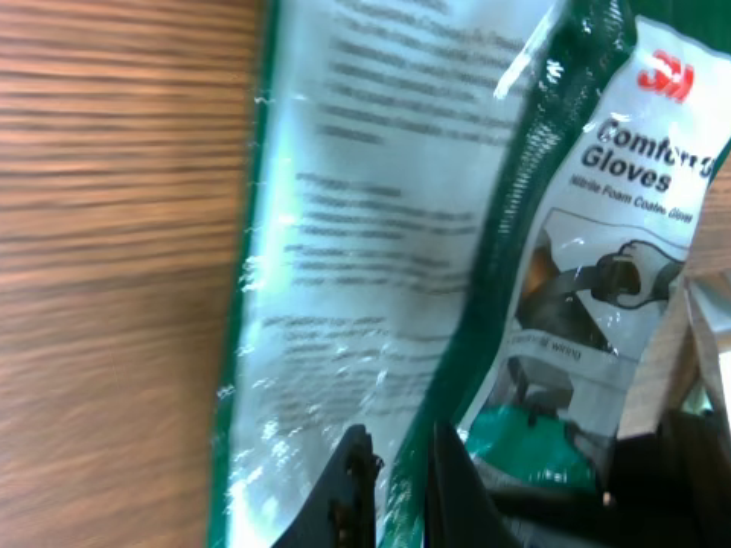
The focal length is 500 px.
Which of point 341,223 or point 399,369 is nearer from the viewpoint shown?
point 341,223

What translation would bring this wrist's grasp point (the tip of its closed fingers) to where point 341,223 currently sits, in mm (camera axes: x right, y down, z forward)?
(-11, -45, 15)

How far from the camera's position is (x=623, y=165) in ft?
0.448

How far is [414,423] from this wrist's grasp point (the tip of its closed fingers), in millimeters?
51

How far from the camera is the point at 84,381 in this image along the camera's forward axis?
0.116 metres

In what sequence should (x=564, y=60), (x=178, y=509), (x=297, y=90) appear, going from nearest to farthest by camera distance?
(x=297, y=90) < (x=564, y=60) < (x=178, y=509)

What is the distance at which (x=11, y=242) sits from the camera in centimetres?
10.0

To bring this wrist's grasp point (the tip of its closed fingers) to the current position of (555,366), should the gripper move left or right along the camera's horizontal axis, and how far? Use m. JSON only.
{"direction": "right", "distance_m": 0.053}

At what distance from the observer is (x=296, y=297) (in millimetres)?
113

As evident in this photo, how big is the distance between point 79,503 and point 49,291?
0.194 ft

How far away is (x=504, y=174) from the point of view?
0.406 feet

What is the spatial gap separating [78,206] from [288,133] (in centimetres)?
4.4

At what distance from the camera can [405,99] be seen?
0.106m

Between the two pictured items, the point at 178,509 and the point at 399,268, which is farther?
the point at 178,509

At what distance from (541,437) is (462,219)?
0.247 feet

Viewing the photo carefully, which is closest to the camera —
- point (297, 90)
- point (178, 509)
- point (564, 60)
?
point (297, 90)

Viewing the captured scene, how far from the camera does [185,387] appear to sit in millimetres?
127

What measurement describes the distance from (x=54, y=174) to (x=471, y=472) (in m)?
0.093

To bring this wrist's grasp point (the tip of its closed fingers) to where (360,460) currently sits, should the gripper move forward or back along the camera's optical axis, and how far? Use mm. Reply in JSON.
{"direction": "back", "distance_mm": 18}

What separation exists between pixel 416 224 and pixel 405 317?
0.082 ft

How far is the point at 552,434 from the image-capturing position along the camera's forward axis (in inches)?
5.85

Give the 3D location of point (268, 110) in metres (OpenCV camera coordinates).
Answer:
(-0.020, -0.034, 0.105)

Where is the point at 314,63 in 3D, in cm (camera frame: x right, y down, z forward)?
(-1.0, -4.2, 9.9)

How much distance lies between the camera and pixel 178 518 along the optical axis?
0.142 meters

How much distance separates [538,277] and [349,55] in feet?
0.267

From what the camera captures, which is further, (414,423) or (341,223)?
(414,423)

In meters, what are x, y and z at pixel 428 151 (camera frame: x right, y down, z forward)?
(0.015, -0.028, 0.112)
